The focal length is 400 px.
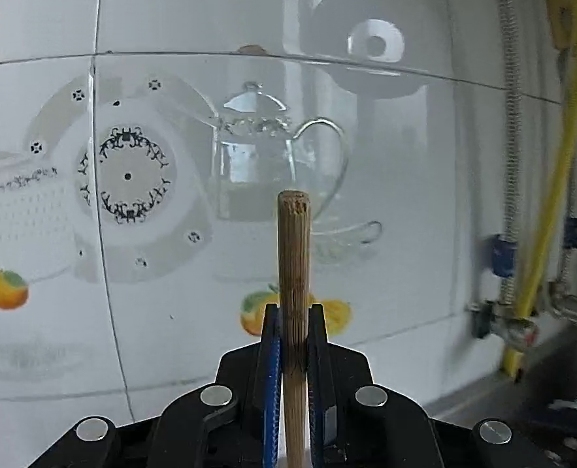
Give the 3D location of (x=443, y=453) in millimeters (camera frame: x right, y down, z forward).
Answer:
(31, 45, 69)

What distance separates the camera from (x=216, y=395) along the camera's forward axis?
0.264 ft

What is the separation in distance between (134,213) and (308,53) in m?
0.18

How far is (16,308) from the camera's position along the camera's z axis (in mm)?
241

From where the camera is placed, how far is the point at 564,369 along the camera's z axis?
52.3 centimetres

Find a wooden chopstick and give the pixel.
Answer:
(294, 289)

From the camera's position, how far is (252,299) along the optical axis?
315 millimetres

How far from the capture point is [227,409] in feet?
0.25

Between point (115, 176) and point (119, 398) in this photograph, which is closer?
point (115, 176)

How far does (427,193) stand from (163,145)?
0.24 m

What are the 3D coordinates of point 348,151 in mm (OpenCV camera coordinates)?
(50, -68, 328)

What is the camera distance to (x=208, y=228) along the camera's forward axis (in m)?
0.29

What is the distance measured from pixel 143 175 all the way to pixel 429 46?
0.29 meters

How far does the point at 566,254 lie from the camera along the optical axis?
436 millimetres

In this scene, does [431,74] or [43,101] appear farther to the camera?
[431,74]

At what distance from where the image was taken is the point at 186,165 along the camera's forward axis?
0.28m

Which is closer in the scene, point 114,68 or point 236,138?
point 114,68

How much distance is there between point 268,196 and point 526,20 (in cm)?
42.0
